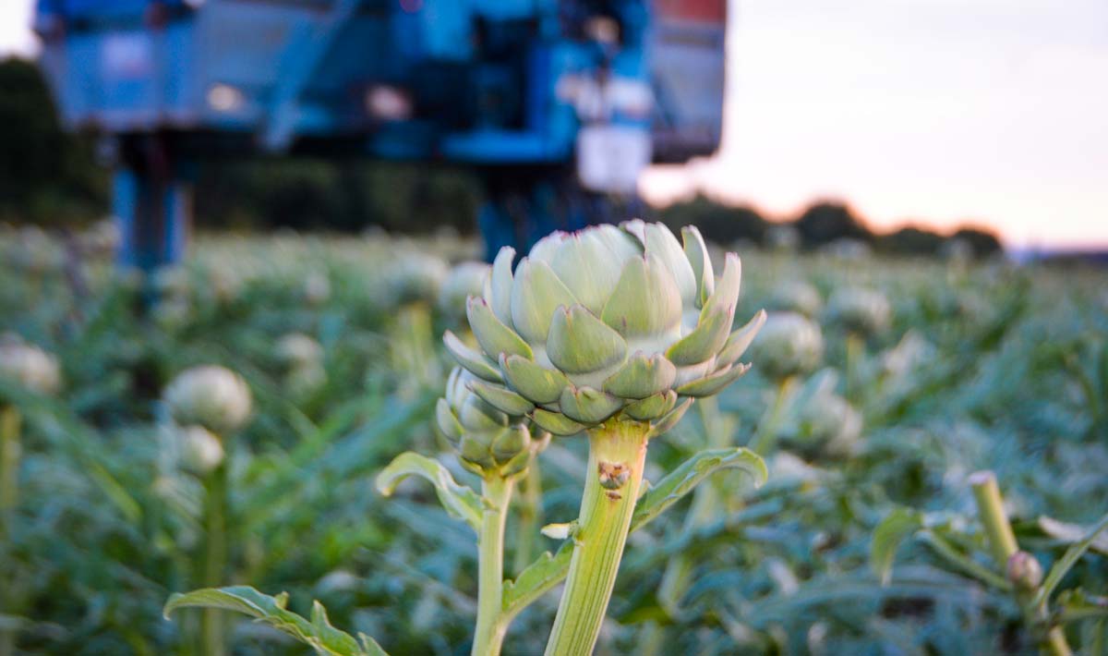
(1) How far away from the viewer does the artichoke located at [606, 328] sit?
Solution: From where the picture was taken, the artichoke located at [606, 328] is about 52.0 centimeters away.
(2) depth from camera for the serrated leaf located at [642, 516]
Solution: Looking through the camera, the serrated leaf located at [642, 516] is about 56.9 centimeters away.
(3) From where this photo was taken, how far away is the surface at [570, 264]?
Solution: From the lens, the surface at [570, 264] is about 53.2 centimeters away.
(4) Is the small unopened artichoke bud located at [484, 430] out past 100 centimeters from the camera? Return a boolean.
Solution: false
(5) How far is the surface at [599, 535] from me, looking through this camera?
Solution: Measured from the camera, the surface at [599, 535] is 54.7 centimeters away.
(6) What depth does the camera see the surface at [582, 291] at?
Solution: The picture puts the surface at [582, 291] at a depth of 53.4 centimeters.
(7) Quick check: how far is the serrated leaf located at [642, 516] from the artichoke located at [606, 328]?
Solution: The 3D distance between the serrated leaf located at [642, 516] and the artichoke located at [606, 328] comes to 8.8 centimeters.
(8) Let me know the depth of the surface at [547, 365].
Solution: In camera coordinates, the surface at [547, 365] has a depth of 54.2 centimeters.
